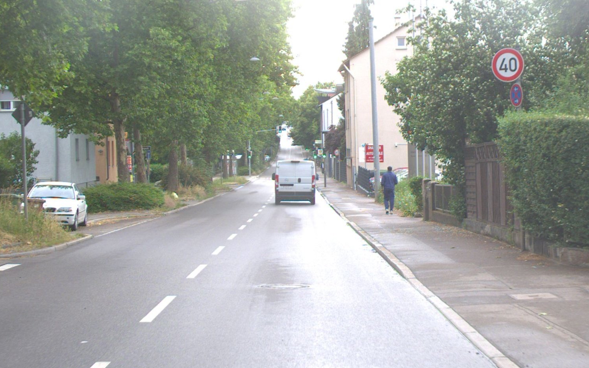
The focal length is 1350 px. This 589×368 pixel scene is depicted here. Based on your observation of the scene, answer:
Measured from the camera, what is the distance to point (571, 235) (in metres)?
21.1

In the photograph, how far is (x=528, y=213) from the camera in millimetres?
23237

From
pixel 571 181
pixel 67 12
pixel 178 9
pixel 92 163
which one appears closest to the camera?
pixel 571 181

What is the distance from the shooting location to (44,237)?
2794 centimetres

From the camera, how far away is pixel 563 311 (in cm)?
1467

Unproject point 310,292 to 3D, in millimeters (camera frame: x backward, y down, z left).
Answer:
(-17815, 1421, -214)

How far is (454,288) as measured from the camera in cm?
1827

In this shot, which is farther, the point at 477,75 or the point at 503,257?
the point at 477,75

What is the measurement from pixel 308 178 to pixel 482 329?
175 feet

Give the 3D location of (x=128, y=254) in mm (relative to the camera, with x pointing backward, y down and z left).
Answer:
(-25968, 1345, 3196)

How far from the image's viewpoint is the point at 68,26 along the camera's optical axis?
31.6m

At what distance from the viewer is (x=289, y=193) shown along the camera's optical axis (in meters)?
66.7

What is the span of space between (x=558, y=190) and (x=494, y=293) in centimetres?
392

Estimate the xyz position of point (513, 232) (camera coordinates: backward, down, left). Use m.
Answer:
(-26.92, 0.96, -4.38)

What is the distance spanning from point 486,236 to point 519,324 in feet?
51.9

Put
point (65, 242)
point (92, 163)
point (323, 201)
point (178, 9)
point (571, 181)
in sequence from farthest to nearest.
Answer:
point (92, 163)
point (323, 201)
point (178, 9)
point (65, 242)
point (571, 181)

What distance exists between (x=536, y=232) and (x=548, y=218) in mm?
1616

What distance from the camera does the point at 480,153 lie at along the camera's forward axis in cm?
3250

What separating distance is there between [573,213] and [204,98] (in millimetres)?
43006

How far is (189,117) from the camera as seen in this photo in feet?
228

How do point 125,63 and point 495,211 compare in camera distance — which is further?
point 125,63

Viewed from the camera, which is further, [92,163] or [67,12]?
[92,163]

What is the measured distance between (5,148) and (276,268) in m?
42.4
